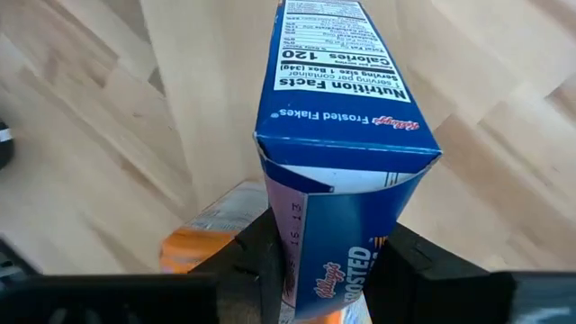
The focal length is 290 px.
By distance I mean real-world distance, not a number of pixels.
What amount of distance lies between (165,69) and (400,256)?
0.253 m

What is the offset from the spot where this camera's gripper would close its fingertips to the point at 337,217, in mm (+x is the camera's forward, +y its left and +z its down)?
(-43, 1, -6)

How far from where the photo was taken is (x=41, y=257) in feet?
1.285

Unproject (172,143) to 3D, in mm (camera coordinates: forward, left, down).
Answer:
(316, 132, -21)

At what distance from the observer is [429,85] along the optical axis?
0.253 metres

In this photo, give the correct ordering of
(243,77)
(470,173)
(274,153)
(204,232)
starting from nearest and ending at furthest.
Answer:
(274,153), (204,232), (243,77), (470,173)

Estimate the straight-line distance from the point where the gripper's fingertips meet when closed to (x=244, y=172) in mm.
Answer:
158

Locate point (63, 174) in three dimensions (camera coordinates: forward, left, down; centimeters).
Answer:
(35.6, 28.5, 1.4)

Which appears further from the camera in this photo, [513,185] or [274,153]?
[513,185]

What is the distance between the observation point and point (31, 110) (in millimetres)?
347

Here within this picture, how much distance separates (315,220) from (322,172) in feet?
0.046

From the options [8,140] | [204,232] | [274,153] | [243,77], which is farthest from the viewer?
[8,140]

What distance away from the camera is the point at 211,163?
10.28 inches

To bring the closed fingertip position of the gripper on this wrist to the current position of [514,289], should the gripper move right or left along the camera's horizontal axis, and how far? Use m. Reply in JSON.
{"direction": "right", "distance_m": 0.017}

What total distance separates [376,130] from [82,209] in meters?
0.418

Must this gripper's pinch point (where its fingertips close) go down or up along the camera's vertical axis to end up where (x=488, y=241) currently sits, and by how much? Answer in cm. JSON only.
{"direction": "down", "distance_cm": 5.5}

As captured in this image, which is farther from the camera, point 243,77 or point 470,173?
point 470,173

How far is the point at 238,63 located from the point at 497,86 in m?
0.217

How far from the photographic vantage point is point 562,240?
0.256 m

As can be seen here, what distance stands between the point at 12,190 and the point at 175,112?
0.301 m

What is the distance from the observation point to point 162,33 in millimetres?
246

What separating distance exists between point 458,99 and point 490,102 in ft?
0.083

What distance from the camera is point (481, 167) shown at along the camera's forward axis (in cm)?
25.8

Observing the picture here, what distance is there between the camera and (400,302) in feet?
0.213

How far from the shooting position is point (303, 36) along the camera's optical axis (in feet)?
0.286

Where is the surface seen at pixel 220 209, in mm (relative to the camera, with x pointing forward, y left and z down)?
(181, 45, 29)

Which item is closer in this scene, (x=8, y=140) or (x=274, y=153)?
(x=274, y=153)
